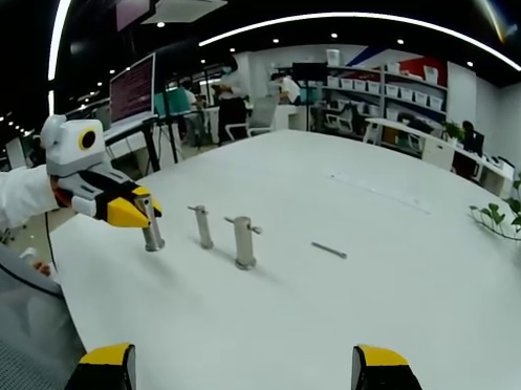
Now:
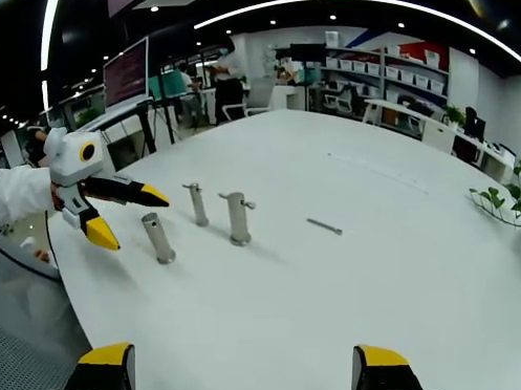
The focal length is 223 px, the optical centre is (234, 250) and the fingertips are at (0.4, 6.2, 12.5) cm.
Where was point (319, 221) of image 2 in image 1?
[323, 245]
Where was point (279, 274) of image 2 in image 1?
[284, 298]
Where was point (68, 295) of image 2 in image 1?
[68, 309]
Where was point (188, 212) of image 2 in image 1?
[193, 234]
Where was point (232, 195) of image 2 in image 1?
[238, 219]
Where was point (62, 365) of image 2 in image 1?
[60, 378]
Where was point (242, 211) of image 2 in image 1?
[248, 235]
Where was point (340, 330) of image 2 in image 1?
[341, 350]
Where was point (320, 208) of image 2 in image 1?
[323, 231]
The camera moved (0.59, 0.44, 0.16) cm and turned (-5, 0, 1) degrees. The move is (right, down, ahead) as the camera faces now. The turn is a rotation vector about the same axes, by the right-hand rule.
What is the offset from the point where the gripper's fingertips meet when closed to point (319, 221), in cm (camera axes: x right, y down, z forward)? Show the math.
Match in image 1: (323, 245)
Lens distortion: small
Corrected for the turn = (323, 245) rotated by (5, 0, -1) degrees = (323, 224)
Shift in x = 323 − 319 = 4 px, too small to triangulate
Estimated depth ≈ 29.7 cm
Right of the camera ≈ 12.0 cm
Down from the camera ≈ -4.2 cm
From the fingertips = (right, down, depth) − fingertips = (12.0, -4.2, 29.7) − (0.4, 6.2, 12.5) = (11.6, -10.4, 17.2) cm
Between the fingers? no
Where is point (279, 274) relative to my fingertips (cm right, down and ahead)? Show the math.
Match in image 1: (284, 298)
Lens distortion: small
Corrected for the turn = (284, 298) rotated by (5, 0, -1) degrees = (284, 277)
Shift in x = 284 − 279 = 5 px, too small to triangulate
Estimated depth ≈ 23.8 cm
Right of the camera = (x − centre x) × depth ÷ focal length = (279 − 234) × 23.8 ÷ 223 = 4.8 cm
Down from the camera = (y − centre y) × depth ÷ focal length = (274 − 250) × 23.8 ÷ 223 = 2.6 cm
From the fingertips = (right, down, depth) − fingertips = (4.8, 2.6, 23.8) − (0.4, 6.2, 12.5) = (4.4, -3.6, 11.3) cm
Between the fingers? no
